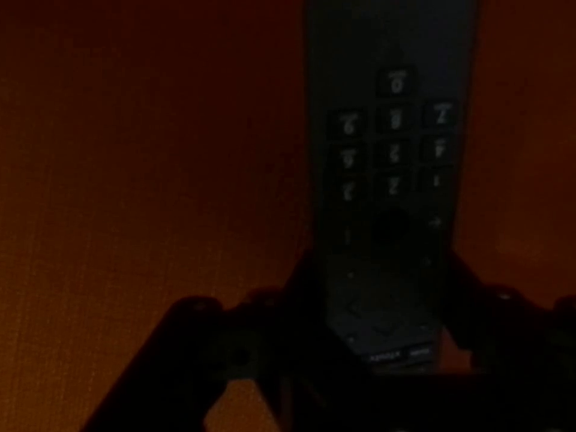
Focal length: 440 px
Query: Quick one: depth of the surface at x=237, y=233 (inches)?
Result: 7.4
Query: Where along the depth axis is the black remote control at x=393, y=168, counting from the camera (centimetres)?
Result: 12.4
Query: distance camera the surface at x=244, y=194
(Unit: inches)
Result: 7.3
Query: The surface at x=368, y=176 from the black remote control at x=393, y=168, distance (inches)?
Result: 0.3
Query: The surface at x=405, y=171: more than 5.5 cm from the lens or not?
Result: yep
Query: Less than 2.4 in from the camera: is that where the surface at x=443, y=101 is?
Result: nope
